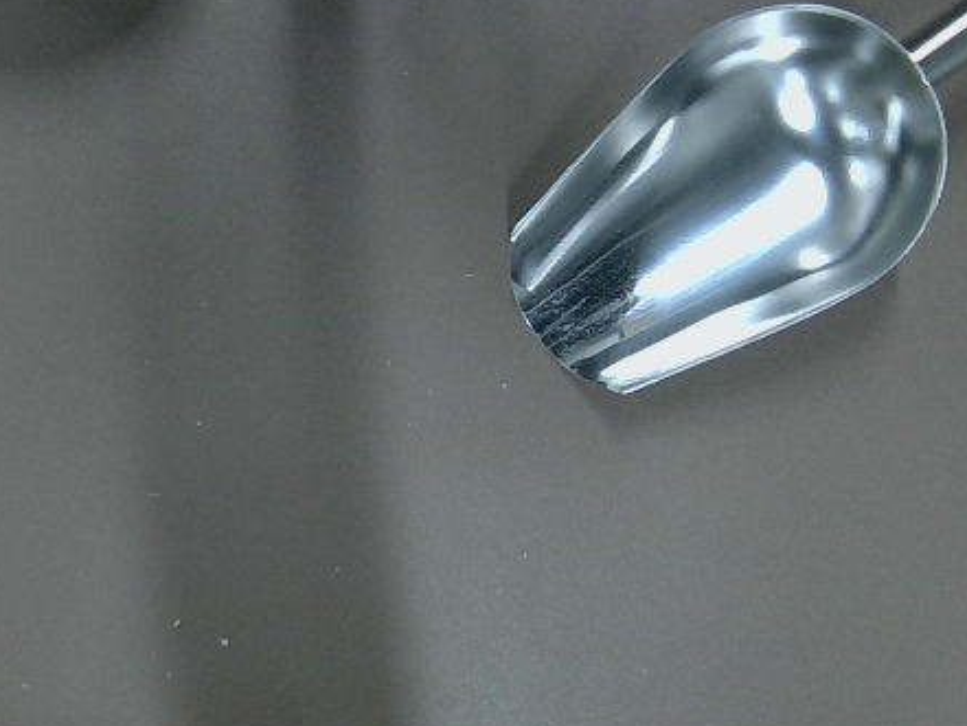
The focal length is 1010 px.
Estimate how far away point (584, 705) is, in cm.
37.7
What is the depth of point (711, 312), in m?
0.35
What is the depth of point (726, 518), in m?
0.37
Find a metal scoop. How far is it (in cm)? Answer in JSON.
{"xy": [772, 174], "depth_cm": 34.7}
